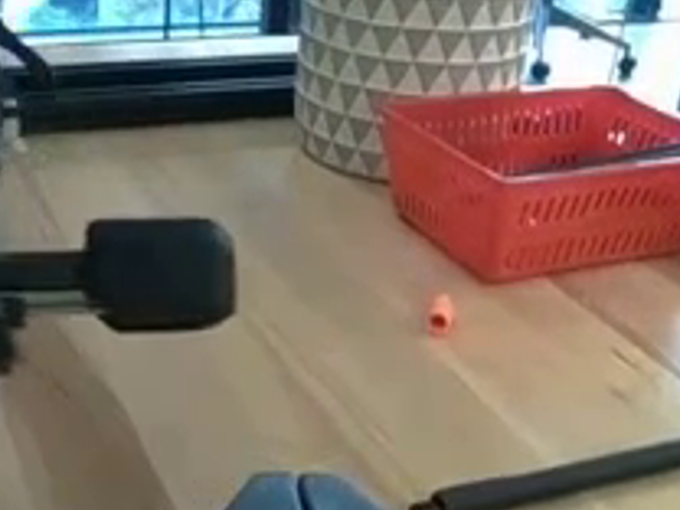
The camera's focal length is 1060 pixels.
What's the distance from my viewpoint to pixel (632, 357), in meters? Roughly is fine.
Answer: About 0.46 meters.
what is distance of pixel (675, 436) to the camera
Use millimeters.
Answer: About 410 millimeters.
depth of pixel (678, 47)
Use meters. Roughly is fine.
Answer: About 3.93 meters.
